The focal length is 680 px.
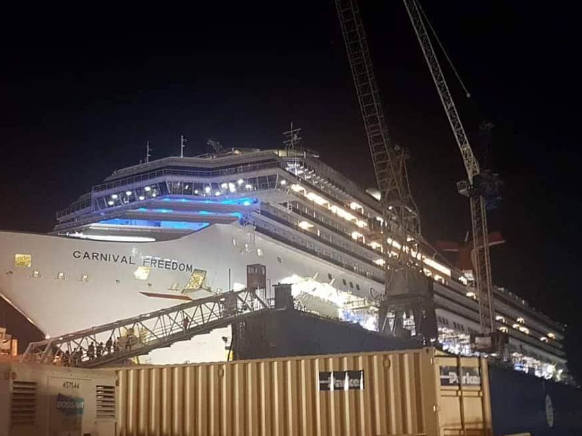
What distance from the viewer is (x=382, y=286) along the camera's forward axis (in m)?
56.2

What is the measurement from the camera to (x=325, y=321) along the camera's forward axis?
116ft

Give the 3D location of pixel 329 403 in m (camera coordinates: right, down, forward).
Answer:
(0.62, 3.02, 11.14)

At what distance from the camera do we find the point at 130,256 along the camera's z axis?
34379 millimetres

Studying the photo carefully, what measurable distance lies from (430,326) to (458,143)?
2941 centimetres

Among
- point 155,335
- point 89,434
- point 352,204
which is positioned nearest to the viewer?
point 89,434

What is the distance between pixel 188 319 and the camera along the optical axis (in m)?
31.3

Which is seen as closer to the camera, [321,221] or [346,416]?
[346,416]

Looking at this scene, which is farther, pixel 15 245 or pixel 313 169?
pixel 313 169

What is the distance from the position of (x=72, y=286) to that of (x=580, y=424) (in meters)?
35.9

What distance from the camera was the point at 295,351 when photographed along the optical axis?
31526 mm

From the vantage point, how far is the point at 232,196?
42841mm

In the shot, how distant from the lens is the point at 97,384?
9.74 meters

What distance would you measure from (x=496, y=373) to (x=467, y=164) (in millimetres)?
45988

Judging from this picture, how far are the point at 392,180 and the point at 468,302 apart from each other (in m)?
27.9

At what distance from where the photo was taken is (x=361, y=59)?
193 ft

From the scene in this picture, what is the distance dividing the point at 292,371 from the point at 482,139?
2771 inches

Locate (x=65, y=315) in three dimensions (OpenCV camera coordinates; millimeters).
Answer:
(-11846, 5149, 34654)

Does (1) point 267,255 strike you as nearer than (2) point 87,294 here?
No

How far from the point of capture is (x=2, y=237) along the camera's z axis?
32873 mm

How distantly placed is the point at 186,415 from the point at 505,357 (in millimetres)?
59019

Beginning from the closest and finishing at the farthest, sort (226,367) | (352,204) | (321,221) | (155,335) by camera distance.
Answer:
(226,367)
(155,335)
(321,221)
(352,204)

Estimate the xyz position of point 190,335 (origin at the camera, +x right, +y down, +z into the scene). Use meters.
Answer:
(-4.50, 5.27, 30.16)
